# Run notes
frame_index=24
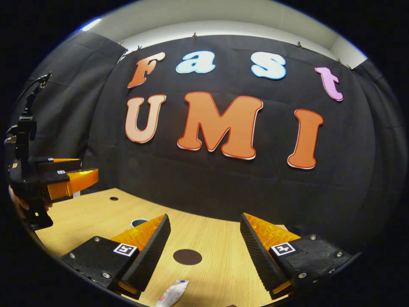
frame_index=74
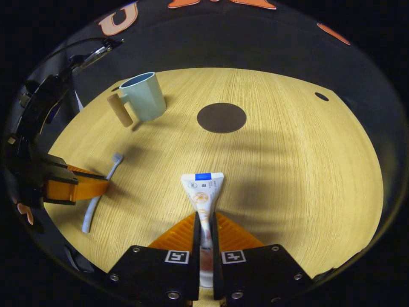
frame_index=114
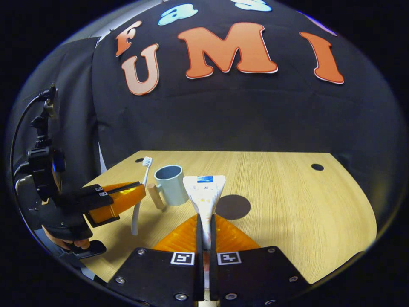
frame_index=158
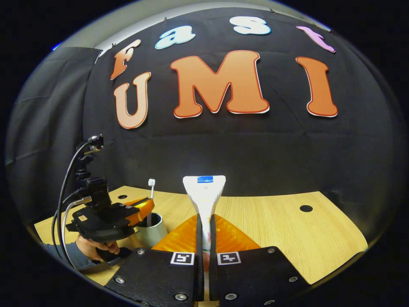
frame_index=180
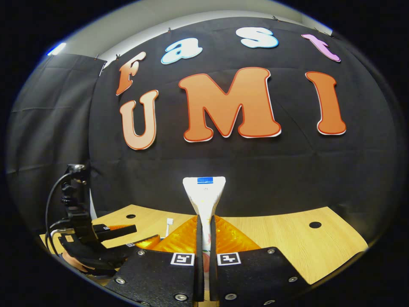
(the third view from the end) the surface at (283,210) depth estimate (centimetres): 26
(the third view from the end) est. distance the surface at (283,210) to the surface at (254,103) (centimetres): 41
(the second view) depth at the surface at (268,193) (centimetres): 15
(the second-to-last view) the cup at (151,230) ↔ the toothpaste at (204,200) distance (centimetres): 20
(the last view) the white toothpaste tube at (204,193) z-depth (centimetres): 15
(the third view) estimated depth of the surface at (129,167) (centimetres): 60
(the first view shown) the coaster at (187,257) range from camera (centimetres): 31
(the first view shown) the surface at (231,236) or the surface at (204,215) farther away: surface at (204,215)
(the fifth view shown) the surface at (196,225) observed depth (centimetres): 11
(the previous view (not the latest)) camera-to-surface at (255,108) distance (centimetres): 41
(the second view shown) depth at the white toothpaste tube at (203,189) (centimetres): 15
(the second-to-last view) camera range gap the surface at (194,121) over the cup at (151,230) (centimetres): 26
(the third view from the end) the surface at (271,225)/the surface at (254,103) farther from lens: surface at (254,103)
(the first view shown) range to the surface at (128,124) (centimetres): 70
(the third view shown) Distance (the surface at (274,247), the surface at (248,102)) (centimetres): 51
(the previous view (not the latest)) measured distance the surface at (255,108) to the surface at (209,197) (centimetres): 39
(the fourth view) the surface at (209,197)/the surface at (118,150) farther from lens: surface at (118,150)
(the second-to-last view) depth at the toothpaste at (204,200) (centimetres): 14
